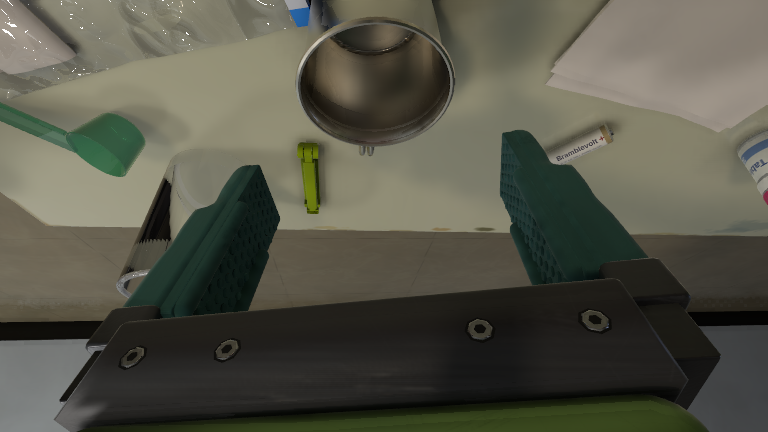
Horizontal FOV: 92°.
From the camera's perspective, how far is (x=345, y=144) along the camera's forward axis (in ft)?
0.905

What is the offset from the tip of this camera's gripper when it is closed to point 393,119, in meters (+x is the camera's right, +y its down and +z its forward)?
(0.005, -0.032, 0.030)

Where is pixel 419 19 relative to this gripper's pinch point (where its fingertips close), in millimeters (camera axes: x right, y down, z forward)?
(14, -57, -15)

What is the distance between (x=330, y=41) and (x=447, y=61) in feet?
0.277

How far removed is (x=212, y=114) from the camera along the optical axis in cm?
24.5

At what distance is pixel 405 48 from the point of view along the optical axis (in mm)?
201

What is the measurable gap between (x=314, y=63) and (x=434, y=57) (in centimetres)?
5.6

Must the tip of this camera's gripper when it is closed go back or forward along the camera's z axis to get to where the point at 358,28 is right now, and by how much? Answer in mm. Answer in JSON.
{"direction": "forward", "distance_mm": 43}

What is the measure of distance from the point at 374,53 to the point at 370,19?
0.087 metres

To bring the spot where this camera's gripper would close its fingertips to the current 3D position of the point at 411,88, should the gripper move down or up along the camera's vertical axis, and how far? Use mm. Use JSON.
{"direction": "up", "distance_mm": 49}

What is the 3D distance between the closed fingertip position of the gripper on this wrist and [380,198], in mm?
189

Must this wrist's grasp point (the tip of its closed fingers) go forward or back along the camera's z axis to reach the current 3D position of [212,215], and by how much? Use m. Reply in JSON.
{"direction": "back", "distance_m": 0.033}

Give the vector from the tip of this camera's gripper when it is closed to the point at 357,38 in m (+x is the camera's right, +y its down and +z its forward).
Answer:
(-0.014, -0.080, 0.048)

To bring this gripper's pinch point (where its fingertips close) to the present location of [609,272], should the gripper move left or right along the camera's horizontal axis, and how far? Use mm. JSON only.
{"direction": "right", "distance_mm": 47}

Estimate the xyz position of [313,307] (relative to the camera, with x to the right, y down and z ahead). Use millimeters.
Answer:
(-13, 17, 69)

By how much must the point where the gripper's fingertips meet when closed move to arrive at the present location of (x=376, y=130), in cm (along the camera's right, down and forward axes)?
(-0.3, -2.6, 2.8)

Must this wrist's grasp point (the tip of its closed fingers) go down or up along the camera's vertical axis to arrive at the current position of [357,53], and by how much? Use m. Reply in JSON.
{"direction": "up", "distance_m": 0.075}

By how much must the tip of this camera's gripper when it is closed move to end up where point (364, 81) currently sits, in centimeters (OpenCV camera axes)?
(-1.0, -5.6, 4.5)

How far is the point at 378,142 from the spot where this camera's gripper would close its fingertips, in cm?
3.3

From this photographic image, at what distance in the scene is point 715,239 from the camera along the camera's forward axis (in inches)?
57.85
